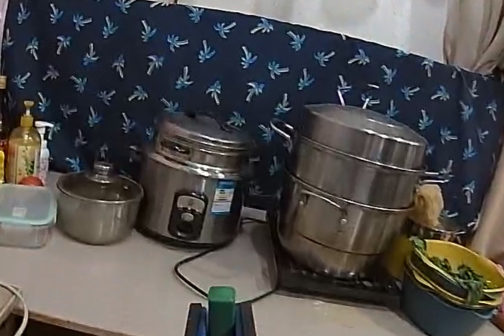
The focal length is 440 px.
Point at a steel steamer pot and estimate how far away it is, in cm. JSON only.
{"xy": [356, 173], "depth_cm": 80.0}
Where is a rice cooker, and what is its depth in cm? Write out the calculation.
Position in the image: (197, 164)
Endpoints: (141, 172), (243, 187)
Span in pixels = √((243 - 141)² + (187 - 172)²) = 103 px
True span ≈ 22.3 cm
Distance from the camera = focal length · true span / span in pixels = 440 · 22.3 / 103 = 95.3 cm
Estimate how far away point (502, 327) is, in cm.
86.5
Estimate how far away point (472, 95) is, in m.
1.064
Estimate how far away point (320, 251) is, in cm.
87.0
